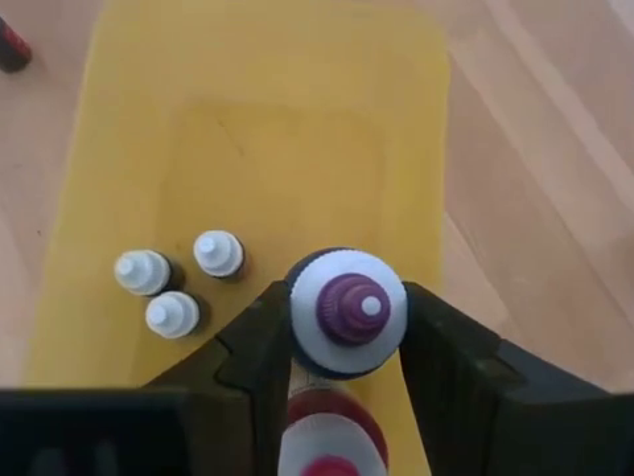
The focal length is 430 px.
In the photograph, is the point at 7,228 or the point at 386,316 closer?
the point at 386,316

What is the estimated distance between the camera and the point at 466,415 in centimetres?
7.1

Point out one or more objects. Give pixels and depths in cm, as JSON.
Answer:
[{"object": "red cap", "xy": [329, 448], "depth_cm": 11.1}, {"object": "yellow tray", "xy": [270, 146], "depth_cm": 20.8}, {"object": "purple-capped bottle", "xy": [346, 307], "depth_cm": 8.6}]

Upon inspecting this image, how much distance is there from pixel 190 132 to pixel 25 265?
0.322 ft

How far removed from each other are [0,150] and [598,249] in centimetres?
29.3

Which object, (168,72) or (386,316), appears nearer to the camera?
(386,316)

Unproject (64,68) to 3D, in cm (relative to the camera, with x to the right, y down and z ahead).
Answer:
(-12.9, -8.6, 21.3)

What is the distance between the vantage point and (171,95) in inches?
8.31

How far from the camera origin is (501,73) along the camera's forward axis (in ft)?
0.719

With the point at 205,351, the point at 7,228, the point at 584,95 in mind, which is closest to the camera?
the point at 205,351

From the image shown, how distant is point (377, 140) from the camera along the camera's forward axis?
8.28 inches

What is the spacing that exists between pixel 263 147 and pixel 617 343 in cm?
18.8

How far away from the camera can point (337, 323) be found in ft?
0.287

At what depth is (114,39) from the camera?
8.52 inches

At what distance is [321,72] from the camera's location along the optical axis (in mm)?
216

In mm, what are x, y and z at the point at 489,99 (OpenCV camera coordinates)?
(87, -70, 216)

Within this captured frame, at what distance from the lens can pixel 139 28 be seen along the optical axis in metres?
0.218

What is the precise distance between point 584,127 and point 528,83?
35mm
